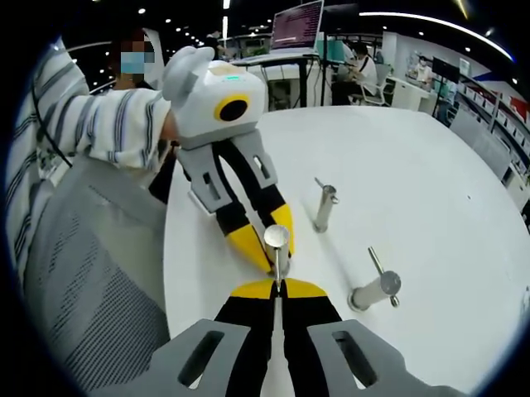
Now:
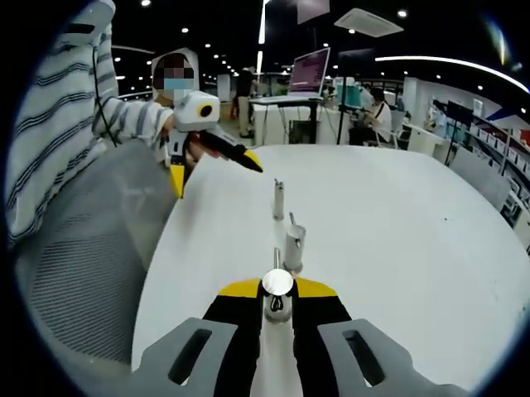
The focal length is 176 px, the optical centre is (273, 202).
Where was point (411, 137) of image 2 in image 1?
[395, 90]
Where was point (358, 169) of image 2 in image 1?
[377, 137]
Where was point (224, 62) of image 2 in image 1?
[187, 34]
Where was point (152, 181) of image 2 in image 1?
[125, 206]
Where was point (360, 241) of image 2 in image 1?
[414, 245]
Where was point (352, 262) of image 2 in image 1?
[413, 275]
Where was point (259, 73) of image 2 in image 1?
[226, 38]
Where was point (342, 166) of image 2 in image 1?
[359, 135]
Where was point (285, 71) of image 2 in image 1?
[253, 33]
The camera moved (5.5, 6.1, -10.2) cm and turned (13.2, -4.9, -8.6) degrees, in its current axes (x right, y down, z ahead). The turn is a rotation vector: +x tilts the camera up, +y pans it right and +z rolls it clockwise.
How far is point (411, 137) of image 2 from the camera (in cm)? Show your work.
In image 1: (395, 90)
Lens distortion: too large to triangulate
Depth ≈ 241.6 cm
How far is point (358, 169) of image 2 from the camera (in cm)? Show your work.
In image 1: (377, 137)
Lens distortion: too large to triangulate
Depth ≈ 45.7 cm
